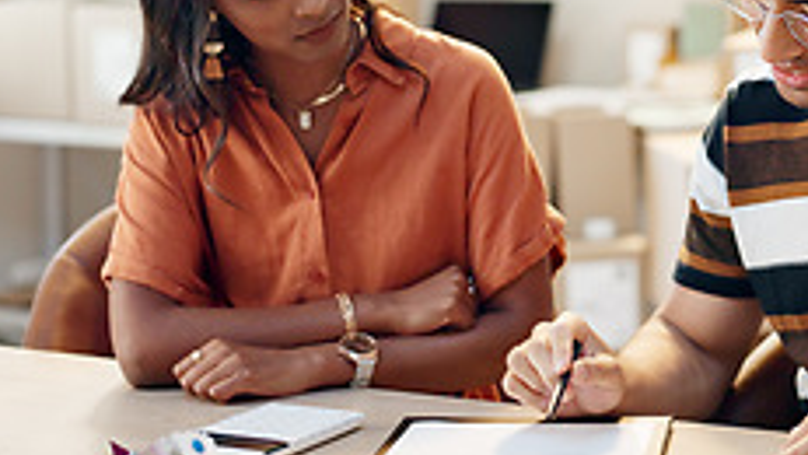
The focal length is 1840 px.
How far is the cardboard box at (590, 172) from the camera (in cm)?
420.3
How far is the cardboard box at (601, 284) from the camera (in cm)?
418.4
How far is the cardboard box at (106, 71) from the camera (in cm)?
478.5
